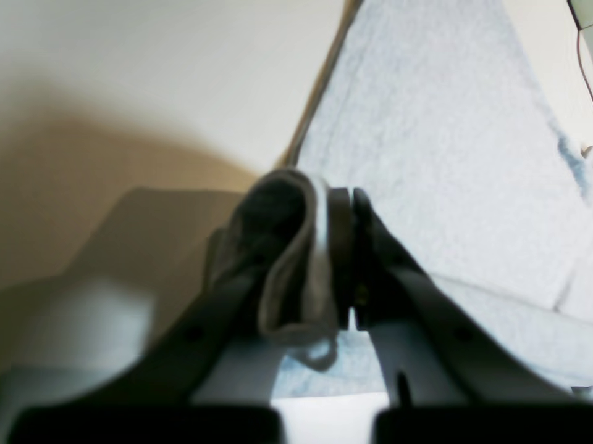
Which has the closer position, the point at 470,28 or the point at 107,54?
the point at 107,54

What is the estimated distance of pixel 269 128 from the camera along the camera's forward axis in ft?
0.484

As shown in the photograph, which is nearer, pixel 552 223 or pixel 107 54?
pixel 107 54

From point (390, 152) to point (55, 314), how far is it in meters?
0.164

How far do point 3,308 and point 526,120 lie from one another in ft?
1.263

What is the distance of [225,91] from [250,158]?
0.092ft

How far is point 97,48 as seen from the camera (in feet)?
0.382

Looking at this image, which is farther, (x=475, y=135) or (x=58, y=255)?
(x=475, y=135)

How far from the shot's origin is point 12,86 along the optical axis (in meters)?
0.103

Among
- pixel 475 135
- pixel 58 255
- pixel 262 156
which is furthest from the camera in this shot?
pixel 475 135

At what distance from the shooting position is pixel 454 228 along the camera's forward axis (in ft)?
0.726

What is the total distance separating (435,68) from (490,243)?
0.138m

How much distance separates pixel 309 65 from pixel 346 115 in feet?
0.098

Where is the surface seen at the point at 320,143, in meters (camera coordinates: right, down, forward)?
(0.012, -0.038, 0.160)

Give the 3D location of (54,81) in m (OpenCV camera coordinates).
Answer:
(-0.072, -0.042, 0.109)

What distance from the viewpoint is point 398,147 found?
0.637 ft

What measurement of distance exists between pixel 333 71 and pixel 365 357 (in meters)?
0.141

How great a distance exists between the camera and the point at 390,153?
0.189 metres

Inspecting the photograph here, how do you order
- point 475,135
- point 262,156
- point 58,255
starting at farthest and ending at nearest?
1. point 475,135
2. point 262,156
3. point 58,255

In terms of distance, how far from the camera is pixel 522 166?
29.0cm

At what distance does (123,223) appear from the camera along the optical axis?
115 mm

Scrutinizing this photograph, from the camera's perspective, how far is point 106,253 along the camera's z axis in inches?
4.38

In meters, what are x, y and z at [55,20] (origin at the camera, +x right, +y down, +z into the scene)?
(-0.073, -0.062, 0.111)
